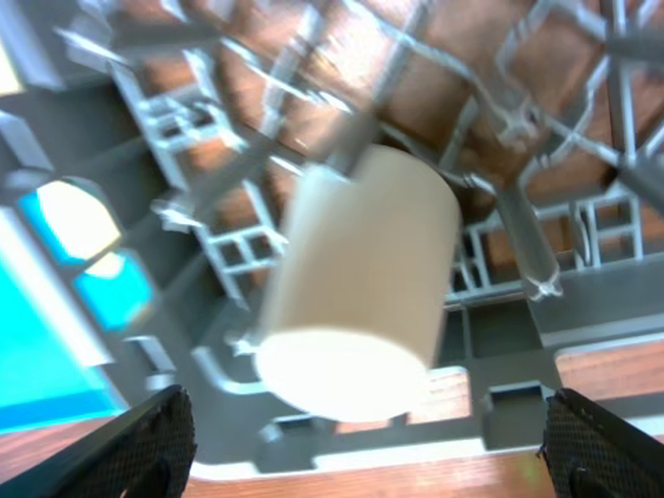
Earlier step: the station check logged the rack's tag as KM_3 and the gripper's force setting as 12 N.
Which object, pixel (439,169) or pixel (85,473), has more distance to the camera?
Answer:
pixel (439,169)
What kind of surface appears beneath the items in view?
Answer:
A brown, wood-like surface
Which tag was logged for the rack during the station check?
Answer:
The rack's tag was logged as KM_3.
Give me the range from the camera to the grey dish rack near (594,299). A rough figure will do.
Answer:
0.19 meters
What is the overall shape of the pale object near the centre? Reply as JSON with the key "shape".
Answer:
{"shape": "cylindrical"}
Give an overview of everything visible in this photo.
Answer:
A grey rack with thin bars and prongs fills most of the view, with a pale, cup-like object lying in it. A bright blue area with white patches shows at the left, and dark gripper tips poke in at the two bottom corners.
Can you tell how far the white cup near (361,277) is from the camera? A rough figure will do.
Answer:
0.14 meters
